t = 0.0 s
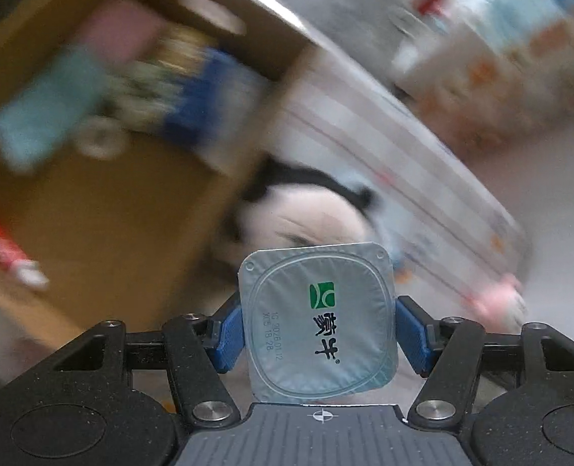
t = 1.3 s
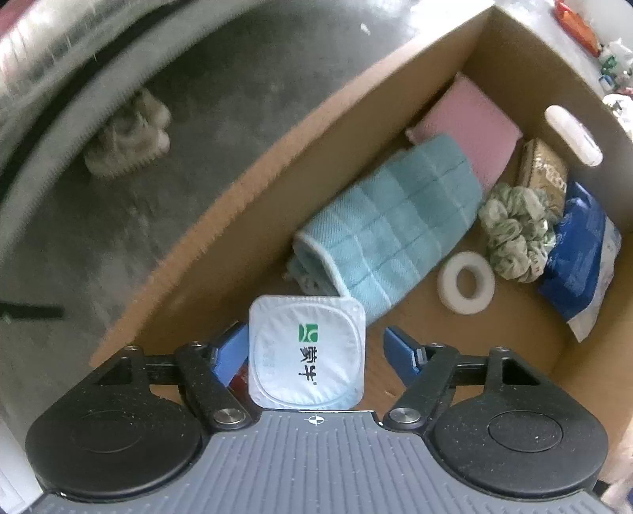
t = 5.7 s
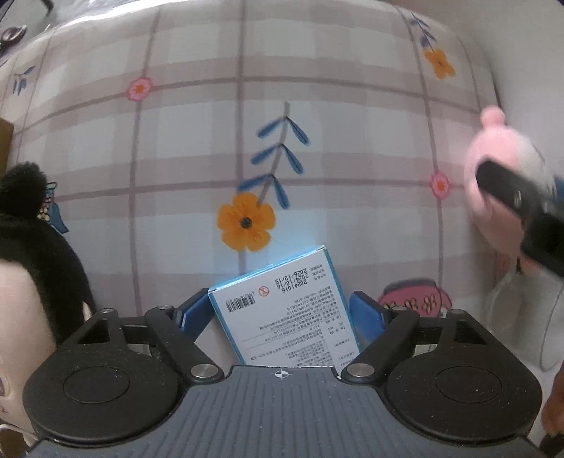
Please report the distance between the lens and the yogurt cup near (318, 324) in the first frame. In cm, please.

Approx. 12.6 cm.

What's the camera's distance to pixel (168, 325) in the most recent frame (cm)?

Approx. 7.9 cm.

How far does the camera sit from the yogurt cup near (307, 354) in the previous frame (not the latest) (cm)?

Approx. 14.5 cm.

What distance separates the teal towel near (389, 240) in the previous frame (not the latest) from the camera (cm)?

Approx. 19.0 cm.

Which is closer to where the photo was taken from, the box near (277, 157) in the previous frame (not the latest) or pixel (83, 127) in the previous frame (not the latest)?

The box near (277, 157) in the previous frame (not the latest).

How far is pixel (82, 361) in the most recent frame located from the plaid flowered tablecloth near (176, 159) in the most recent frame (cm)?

Approx. 12.4 cm.

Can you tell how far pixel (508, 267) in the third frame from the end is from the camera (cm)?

Approx. 56.2 cm.

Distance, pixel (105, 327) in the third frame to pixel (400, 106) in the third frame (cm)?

Approx. 21.0 cm.

